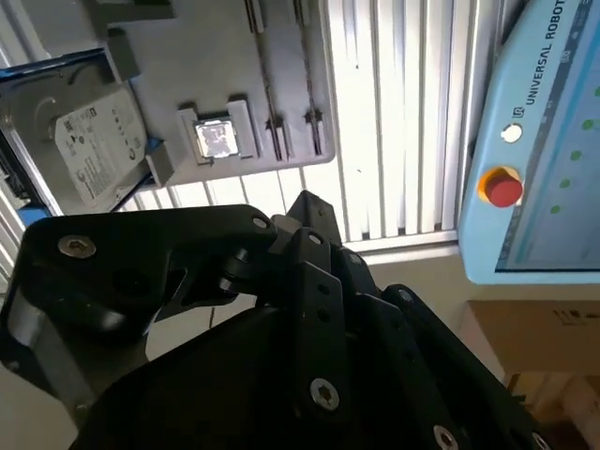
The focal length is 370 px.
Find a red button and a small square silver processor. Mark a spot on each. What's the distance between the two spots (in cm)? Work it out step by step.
Red button: pixel (502, 187), depth ≈ 32.5 cm
Small square silver processor: pixel (216, 135), depth ≈ 33.7 cm
Difference across the image ≈ 26.0 cm
Depth difference = 33.7 - 32.5 = 1.2 cm
Straight-line distance = √(difference across the image² + depth difference²) = √(26.0² + 1.2²) = 26.0 cm
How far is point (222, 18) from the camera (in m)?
0.30
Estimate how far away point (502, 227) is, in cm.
36.7
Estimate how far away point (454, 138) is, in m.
0.35
